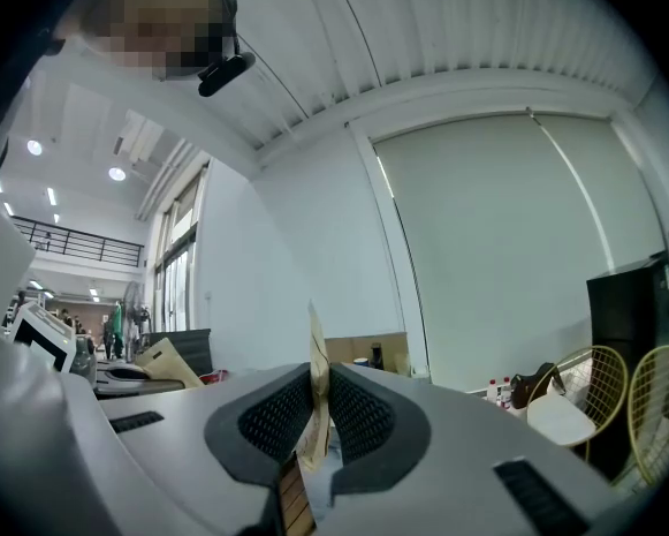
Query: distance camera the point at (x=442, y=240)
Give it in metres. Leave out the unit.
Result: 1.0
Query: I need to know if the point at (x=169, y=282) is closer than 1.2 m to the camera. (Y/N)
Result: N
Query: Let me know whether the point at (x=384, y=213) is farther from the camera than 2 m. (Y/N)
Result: N
